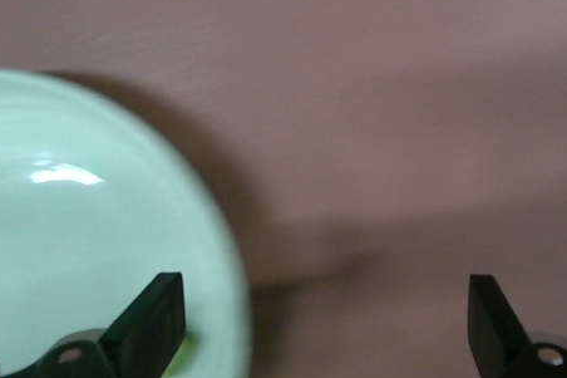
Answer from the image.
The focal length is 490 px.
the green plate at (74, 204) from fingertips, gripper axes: 4 inches to the left / 1 inch up / 2 inches forward
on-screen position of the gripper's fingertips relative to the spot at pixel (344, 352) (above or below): above
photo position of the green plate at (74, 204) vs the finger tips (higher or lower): higher
